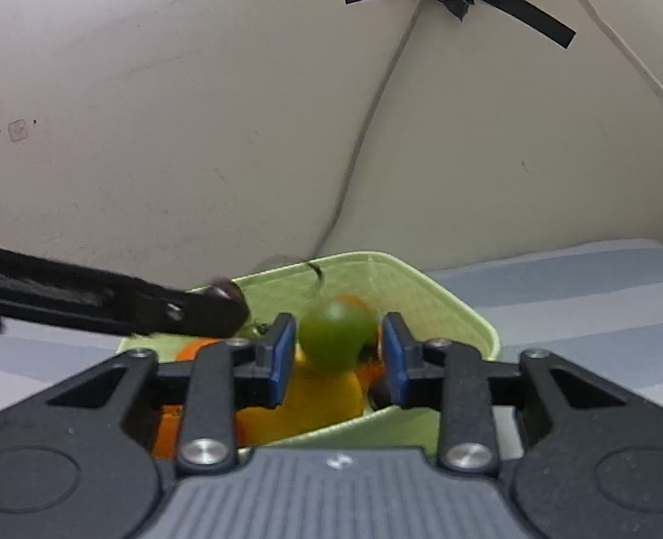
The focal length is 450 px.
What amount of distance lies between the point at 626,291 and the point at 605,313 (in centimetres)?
3.8

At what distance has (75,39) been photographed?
0.365 metres

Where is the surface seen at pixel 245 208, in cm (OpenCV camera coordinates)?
(-7.9, -5.5, 40.6)

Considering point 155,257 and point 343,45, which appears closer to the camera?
point 343,45

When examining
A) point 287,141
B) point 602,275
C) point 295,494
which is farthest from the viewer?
point 287,141

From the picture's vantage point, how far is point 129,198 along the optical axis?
1.395 ft

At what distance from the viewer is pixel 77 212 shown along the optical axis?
1.462 ft

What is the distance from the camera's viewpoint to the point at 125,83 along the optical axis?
377 millimetres

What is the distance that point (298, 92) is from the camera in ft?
1.165

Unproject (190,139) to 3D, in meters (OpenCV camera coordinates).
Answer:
(-0.132, -0.119, 0.389)

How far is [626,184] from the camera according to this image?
1.089ft

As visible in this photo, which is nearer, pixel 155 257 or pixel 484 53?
pixel 484 53

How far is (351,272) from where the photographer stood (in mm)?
298

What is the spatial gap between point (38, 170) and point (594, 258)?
22.91 inches

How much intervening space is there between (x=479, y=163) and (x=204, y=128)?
24.5 cm

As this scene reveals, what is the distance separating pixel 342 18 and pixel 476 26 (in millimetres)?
110

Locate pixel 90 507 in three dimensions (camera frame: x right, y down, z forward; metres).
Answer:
(-0.029, 0.029, 0.043)

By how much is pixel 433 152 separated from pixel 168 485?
0.345m

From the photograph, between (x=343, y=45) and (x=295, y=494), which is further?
(x=343, y=45)

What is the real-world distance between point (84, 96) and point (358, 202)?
0.997 feet

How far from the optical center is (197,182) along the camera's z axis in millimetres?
405

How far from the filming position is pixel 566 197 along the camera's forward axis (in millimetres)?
348

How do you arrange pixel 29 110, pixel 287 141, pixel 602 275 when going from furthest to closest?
pixel 29 110
pixel 287 141
pixel 602 275
